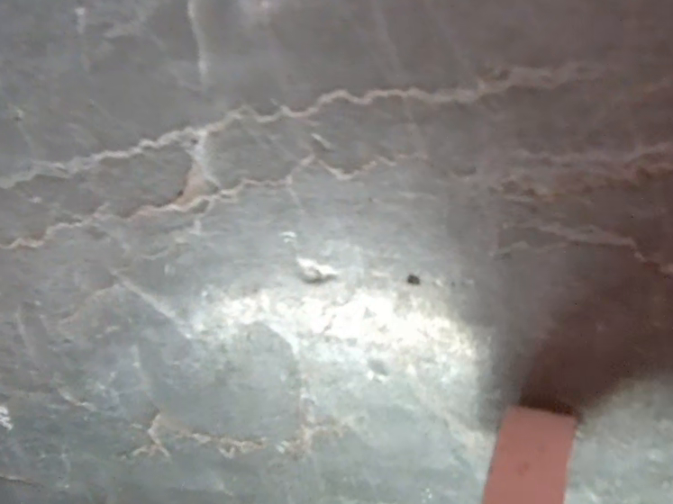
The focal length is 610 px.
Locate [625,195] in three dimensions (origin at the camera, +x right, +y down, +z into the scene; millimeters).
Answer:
(43, -8, 83)

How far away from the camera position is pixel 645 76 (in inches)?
2.96

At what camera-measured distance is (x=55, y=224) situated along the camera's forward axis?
0.397 ft

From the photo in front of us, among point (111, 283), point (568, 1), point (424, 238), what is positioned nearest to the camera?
point (568, 1)

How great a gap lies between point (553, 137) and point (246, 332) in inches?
2.52

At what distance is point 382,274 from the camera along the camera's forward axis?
10.3 centimetres

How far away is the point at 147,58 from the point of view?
3.98 inches

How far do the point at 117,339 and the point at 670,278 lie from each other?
0.327ft

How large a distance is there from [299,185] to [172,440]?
61 mm

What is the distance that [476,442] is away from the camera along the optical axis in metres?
0.111

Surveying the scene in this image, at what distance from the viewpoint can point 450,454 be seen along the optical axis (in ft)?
0.374

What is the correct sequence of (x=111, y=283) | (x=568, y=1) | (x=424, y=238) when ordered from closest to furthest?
(x=568, y=1) < (x=424, y=238) < (x=111, y=283)

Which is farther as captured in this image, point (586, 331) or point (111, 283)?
point (111, 283)

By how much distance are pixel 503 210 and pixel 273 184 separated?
37 millimetres

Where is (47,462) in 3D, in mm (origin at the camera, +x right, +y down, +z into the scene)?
(-57, 41, 149)

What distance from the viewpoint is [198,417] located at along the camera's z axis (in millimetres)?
130

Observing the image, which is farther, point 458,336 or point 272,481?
point 272,481

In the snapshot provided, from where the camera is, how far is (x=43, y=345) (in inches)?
5.30

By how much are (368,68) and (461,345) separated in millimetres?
45

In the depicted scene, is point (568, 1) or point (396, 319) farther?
point (396, 319)

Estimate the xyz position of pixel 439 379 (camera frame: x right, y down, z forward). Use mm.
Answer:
(19, 21, 108)

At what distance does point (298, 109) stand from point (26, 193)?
0.052 meters

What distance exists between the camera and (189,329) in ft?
0.398
